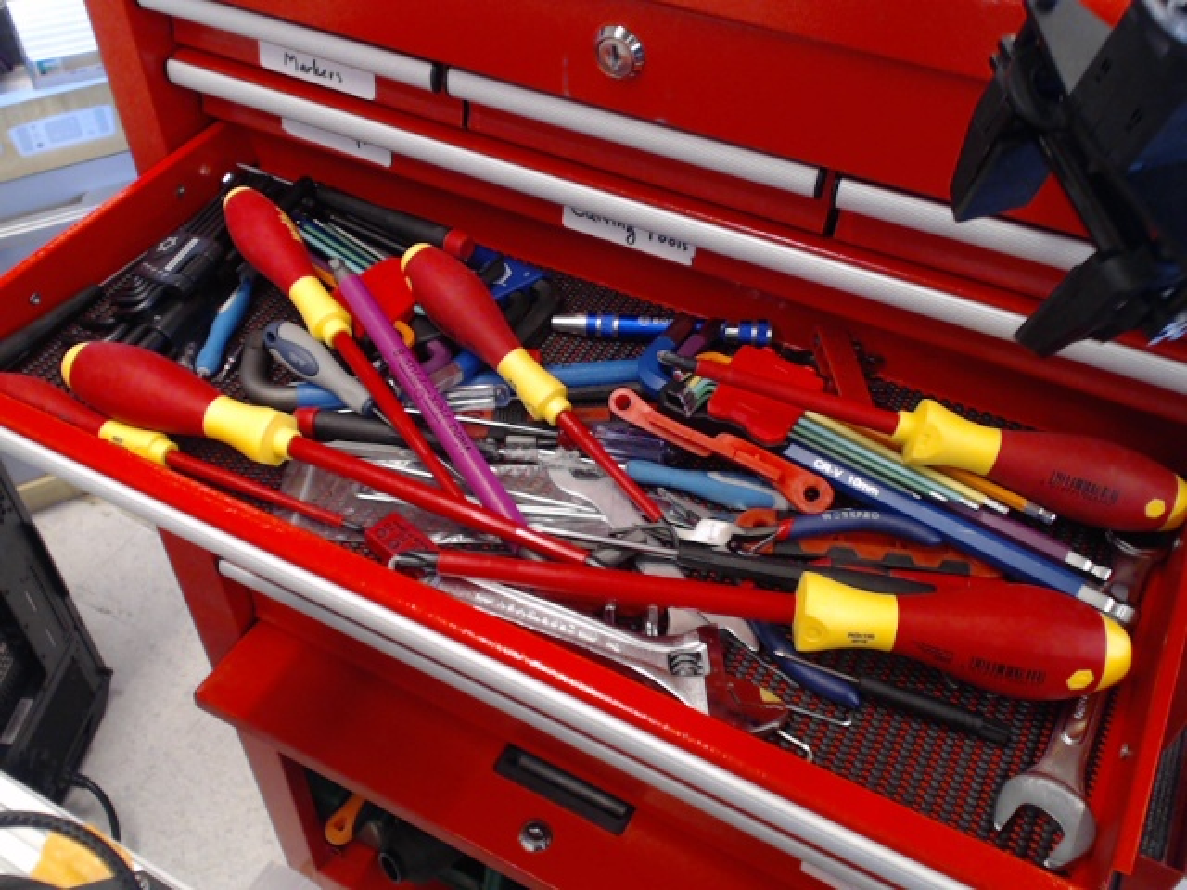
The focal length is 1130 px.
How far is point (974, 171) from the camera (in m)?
0.342
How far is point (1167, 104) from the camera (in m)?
0.266
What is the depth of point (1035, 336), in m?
0.332
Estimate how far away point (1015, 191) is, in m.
0.361
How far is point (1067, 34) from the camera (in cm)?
30.6
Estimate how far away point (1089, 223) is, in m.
0.310
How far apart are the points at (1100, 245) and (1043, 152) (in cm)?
3.4
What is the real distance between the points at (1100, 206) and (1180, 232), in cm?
2.9
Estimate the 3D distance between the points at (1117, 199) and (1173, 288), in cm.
3.0
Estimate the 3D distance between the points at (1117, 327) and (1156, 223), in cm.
5.4
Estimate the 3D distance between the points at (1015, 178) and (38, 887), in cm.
33.3
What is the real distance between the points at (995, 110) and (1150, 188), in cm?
5.6
